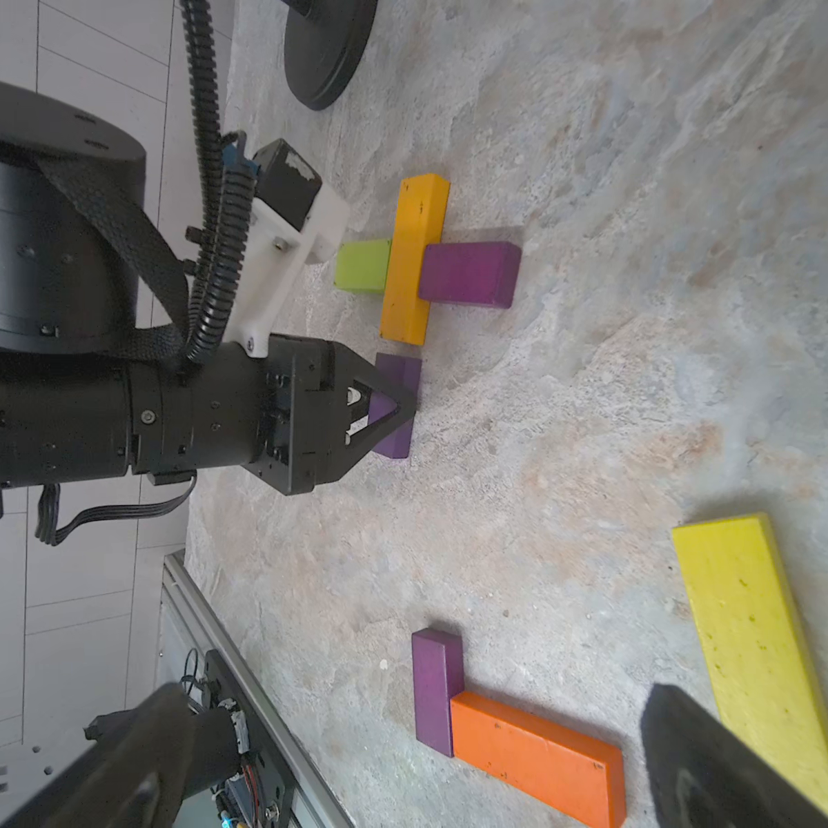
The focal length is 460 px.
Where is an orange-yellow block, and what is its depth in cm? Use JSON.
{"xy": [568, 769], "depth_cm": 20.8}
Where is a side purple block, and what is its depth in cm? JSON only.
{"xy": [439, 648], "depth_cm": 26.7}
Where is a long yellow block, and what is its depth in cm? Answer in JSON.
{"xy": [756, 653], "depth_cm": 15.7}
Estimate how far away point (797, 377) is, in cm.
16.1
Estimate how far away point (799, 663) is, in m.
0.15
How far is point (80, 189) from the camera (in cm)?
13.9
